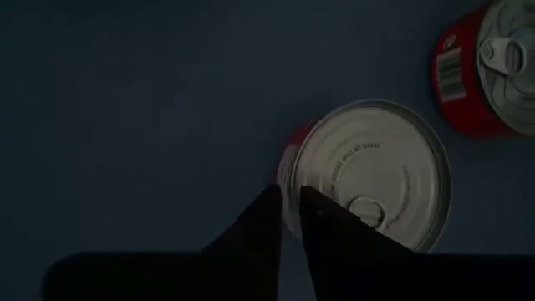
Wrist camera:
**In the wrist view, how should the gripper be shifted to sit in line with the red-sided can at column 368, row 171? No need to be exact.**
4 cm to the right and 0 cm up.

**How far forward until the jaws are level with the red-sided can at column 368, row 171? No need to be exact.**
2 cm.

